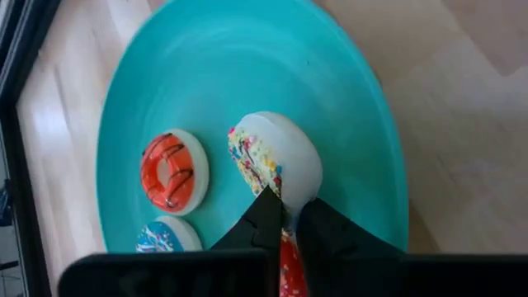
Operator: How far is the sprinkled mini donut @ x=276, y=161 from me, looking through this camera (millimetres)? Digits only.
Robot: 93
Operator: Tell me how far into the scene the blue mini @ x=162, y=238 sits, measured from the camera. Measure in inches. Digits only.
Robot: 6.0
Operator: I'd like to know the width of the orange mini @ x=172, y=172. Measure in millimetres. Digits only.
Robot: 40
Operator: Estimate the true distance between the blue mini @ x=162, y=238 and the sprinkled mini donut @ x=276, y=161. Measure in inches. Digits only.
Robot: 3.9
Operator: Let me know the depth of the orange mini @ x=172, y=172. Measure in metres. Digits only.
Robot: 0.143
